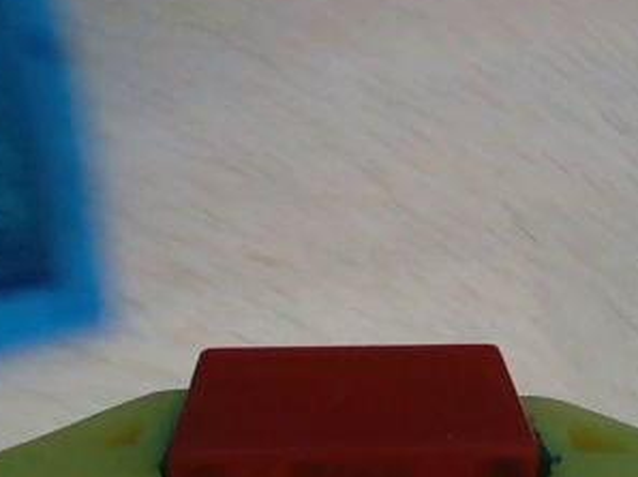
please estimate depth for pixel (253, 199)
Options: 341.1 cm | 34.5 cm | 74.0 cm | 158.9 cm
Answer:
34.5 cm
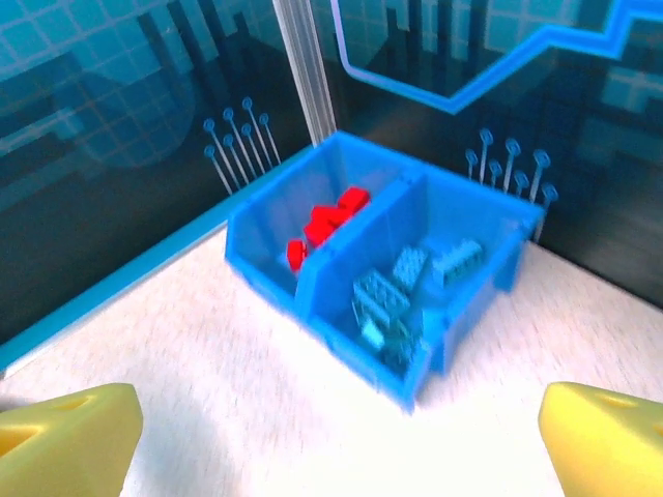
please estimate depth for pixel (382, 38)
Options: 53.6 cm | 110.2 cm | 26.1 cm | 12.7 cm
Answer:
53.6 cm
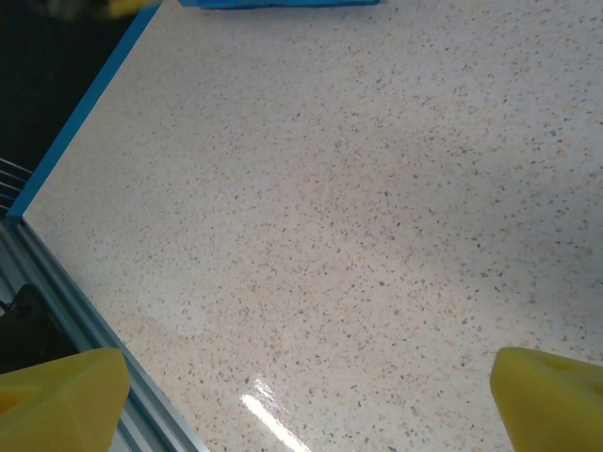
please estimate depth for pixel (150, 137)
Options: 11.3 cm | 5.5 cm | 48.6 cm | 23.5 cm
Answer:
48.6 cm
